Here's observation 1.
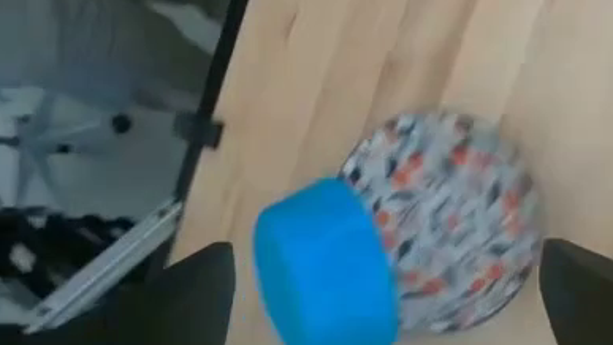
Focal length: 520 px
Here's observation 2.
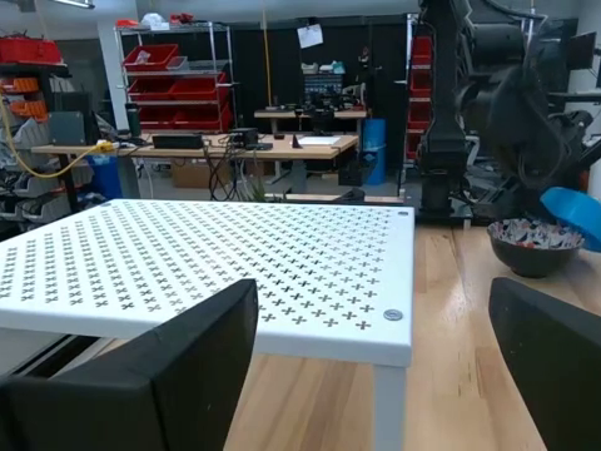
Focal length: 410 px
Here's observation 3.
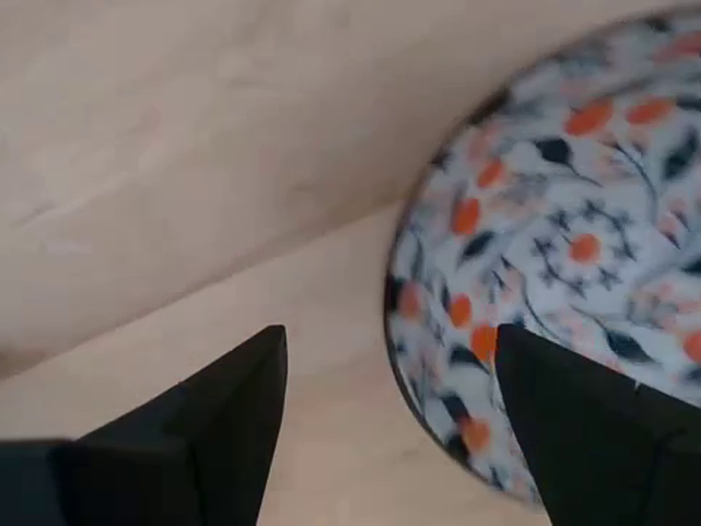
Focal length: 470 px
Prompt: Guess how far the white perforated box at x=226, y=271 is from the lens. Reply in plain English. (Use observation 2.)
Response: Looks like 26.5 cm.

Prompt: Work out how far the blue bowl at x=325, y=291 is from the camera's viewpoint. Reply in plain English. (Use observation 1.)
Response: Looks like 27.0 cm.

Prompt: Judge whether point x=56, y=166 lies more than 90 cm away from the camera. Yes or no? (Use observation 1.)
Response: yes

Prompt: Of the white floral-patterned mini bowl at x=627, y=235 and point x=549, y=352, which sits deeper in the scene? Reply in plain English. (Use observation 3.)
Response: The more distant is the white floral-patterned mini bowl at x=627, y=235.

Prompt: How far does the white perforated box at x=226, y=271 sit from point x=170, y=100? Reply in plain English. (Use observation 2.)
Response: It's about 584.5 cm.

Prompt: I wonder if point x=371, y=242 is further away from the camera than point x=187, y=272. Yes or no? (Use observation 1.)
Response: yes

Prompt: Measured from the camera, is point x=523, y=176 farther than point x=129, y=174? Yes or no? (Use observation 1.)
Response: no

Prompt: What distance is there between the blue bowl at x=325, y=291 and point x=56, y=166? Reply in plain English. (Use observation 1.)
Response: It comes to 216.1 cm.

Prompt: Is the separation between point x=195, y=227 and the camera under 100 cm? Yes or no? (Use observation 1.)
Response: yes

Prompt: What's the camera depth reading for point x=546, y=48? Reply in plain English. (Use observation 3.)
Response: 13.7 cm, roughly.

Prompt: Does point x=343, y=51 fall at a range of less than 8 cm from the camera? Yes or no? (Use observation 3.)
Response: no

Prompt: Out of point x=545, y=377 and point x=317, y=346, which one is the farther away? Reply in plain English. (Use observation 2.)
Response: That would be point x=317, y=346.

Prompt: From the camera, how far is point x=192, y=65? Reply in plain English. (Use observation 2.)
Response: 554.2 cm or so.

